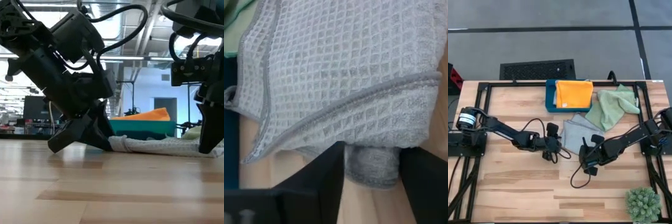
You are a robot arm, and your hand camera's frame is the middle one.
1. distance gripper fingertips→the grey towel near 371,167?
Roughly 0.011 m
